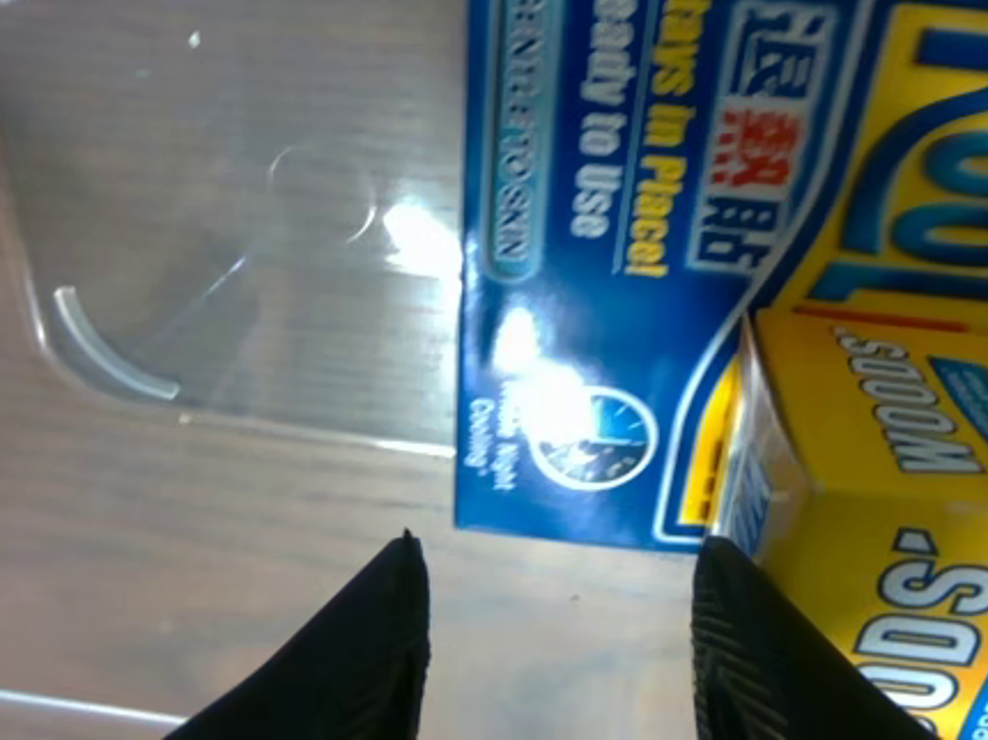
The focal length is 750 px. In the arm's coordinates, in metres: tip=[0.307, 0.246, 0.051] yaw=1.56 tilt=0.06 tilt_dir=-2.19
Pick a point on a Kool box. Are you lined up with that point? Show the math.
Kool box: pixel (798, 187)
Where the gripper would land: (570, 460)
Offset right in the picture ≈ 0.030 m
Offset up in the picture ≈ 0.047 m
Picture right, in the arm's axes = (cos(yaw), sin(yaw)) = (cos(1.56), sin(1.56)) = (0.011, 1.000)
Picture up, in the arm's axes = (-sin(yaw), cos(yaw)) = (-1.000, 0.011)
Move = offset right × picture right + offset up × picture up = 0.030 × (0.011, 1.000) + 0.047 × (-1.000, 0.011) = (-0.047, 0.031) m
Target = tip + move = (0.307, 0.246) + (-0.047, 0.031) = (0.260, 0.277) m
Length of the move = √((-0.047)² + 0.031²) = 0.056 m
Lined up (within 0.02 m)? 0.056 ≥ 0.02, so no
